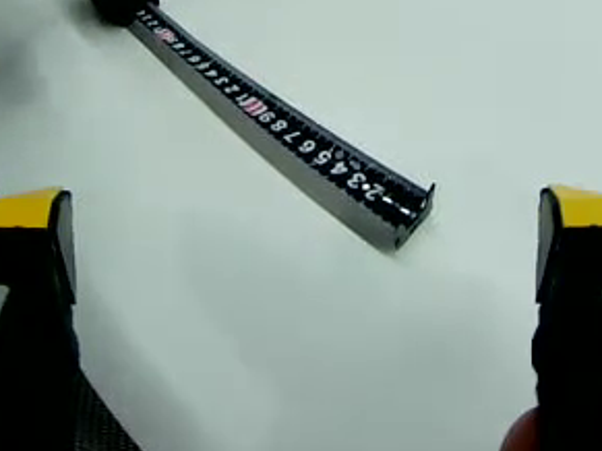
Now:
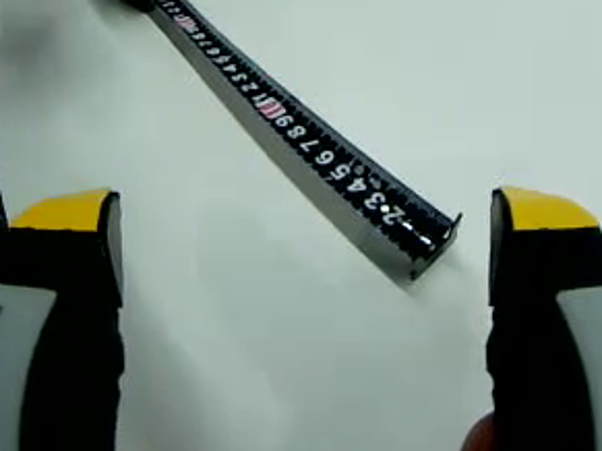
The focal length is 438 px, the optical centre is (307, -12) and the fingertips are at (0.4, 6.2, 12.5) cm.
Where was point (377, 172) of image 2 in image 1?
[356, 155]
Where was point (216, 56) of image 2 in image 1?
[197, 63]
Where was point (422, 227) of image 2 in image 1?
[400, 199]
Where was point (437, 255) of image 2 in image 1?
[417, 223]
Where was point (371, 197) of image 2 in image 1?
[352, 177]
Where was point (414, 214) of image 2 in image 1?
[393, 188]
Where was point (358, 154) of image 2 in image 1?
[338, 140]
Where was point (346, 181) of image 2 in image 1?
[328, 165]
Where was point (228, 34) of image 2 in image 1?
[206, 42]
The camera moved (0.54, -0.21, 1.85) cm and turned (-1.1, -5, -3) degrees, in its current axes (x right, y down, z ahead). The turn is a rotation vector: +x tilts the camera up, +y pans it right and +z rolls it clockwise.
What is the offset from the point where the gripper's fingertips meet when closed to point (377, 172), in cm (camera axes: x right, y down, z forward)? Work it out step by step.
Match in image 1: (356, 155)
Lens distortion: too large to triangulate
Depth ~ 16.2 cm
Right of the camera ~ 2.8 cm
Down from the camera ~ 7.3 cm
Offset = (right, down, depth) - fingertips = (2.8, 7.3, 16.2) - (0.4, 6.2, 12.5) = (2.4, 1.1, 3.7) cm
Would the fingertips close on that exact spot? no
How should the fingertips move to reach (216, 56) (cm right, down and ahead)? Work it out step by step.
Match in image 1: (197, 63)
Lens distortion: too large to triangulate
Depth ~ 23.9 cm
Right of the camera ~ -5.1 cm
Down from the camera ~ 3.8 cm
Offset = (right, down, depth) - fingertips = (-5.1, 3.8, 23.9) - (0.4, 6.2, 12.5) = (-5.5, -2.4, 11.4) cm
Would the fingertips close on that exact spot? no
